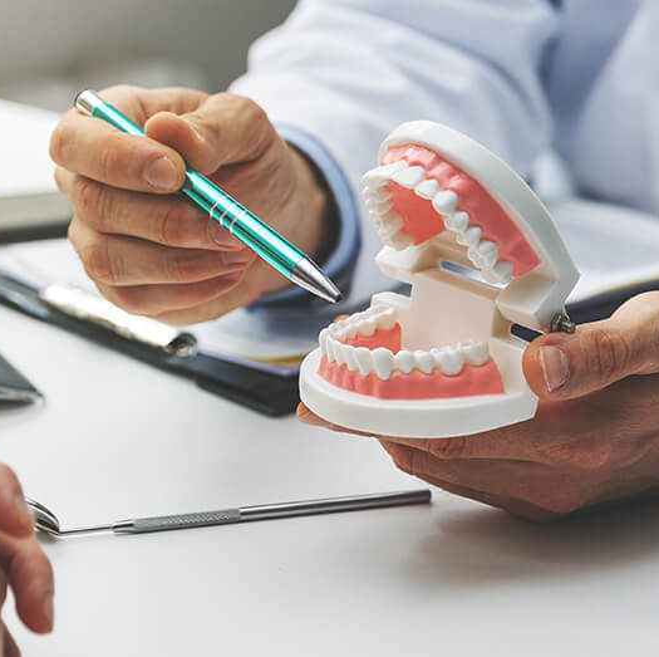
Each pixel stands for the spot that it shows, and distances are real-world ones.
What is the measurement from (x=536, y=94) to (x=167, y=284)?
50 cm

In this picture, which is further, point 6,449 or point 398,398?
point 6,449

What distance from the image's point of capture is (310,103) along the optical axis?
3.08 ft

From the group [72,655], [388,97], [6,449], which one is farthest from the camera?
[388,97]

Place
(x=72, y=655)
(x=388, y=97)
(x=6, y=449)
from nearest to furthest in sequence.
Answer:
(x=72, y=655)
(x=6, y=449)
(x=388, y=97)

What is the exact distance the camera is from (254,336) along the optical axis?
2.71ft

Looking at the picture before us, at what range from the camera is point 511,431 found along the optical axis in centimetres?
58

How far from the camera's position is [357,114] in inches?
36.9

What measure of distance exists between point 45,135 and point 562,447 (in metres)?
0.81

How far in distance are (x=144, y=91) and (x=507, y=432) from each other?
1.08ft

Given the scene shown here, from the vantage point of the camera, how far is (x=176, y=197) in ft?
2.29

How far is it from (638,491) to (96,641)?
9.9 inches

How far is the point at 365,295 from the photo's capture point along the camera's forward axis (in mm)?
903

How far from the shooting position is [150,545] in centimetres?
61

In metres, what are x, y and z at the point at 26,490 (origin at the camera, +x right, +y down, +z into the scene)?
(-0.14, 0.07, 0.65)

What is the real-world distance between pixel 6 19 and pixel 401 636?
4.57 feet

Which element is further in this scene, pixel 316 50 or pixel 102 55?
pixel 102 55

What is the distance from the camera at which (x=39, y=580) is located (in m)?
0.48

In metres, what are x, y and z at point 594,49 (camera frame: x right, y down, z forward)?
(0.23, -0.24, 1.22)

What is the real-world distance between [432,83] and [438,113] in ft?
0.09

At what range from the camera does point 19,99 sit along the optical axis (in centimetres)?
177

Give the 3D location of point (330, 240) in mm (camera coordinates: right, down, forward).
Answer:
(1, -56, 899)

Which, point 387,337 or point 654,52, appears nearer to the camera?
point 387,337
